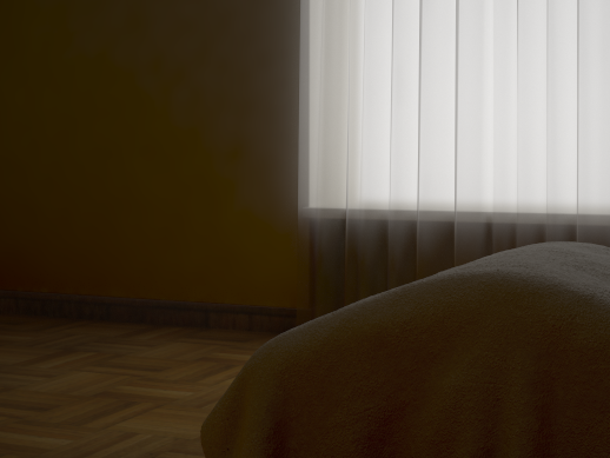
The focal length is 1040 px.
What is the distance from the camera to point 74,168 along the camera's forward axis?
4.45 metres

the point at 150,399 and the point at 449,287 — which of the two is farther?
the point at 150,399

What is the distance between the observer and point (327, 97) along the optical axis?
12.4 ft

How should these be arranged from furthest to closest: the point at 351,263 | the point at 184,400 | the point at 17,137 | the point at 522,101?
the point at 17,137, the point at 351,263, the point at 522,101, the point at 184,400

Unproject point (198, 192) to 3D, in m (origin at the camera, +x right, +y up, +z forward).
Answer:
(-0.42, 0.15, 4.18)

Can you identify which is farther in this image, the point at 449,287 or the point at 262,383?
the point at 262,383

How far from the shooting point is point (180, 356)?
12.0ft

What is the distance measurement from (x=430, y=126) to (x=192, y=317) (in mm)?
1274

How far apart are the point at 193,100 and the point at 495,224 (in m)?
1.35

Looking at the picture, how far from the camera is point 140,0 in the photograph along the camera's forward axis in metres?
4.25

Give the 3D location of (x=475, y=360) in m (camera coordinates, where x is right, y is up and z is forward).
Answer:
(0.27, -0.21, 1.65)

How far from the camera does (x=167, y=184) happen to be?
4.24 metres

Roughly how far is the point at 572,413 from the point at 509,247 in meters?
1.97

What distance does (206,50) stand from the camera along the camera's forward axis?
4.12 metres

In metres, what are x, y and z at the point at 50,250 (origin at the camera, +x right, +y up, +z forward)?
(-1.06, -0.08, 4.53)

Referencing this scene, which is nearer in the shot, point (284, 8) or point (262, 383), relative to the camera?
point (262, 383)

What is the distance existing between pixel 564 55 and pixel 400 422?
6.60ft

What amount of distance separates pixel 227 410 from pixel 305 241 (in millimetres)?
2016

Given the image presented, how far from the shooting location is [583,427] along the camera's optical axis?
5.21ft

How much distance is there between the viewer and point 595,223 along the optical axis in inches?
133

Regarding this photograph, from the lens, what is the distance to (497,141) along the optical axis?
11.5 ft

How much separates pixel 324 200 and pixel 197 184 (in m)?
0.62

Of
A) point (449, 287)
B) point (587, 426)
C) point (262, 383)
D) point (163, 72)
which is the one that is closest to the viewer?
point (587, 426)
